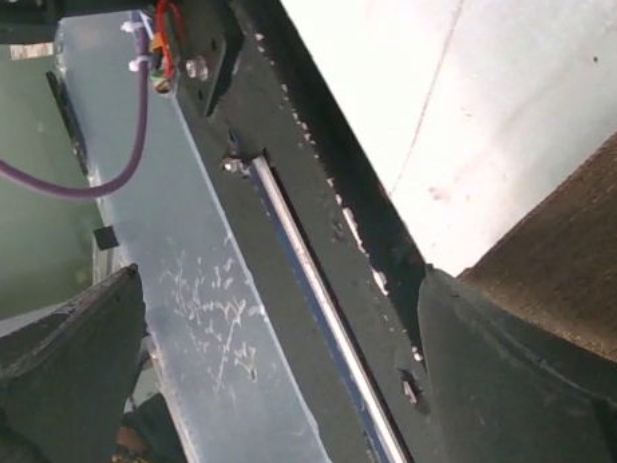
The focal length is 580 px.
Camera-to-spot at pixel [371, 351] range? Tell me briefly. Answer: Close to 250 mm.
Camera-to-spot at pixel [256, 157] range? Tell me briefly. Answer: Close to 297 mm.
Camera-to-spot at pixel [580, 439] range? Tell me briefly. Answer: Close to 71 mm.
